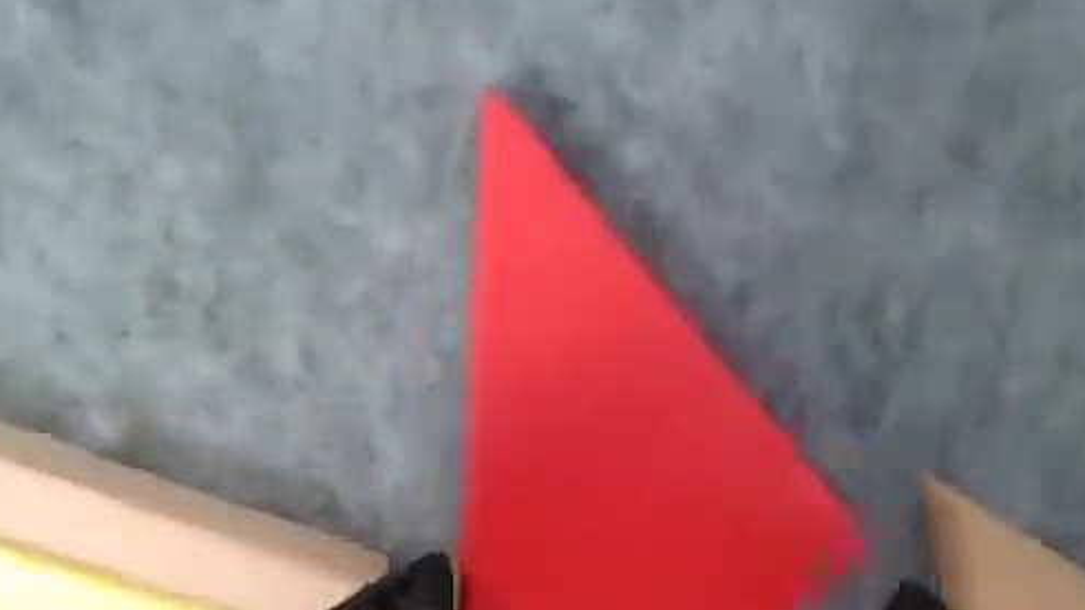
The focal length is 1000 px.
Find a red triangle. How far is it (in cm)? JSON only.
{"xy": [608, 456], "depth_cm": 11.4}
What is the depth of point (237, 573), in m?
0.120
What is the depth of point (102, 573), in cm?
12.0
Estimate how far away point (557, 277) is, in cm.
11.1
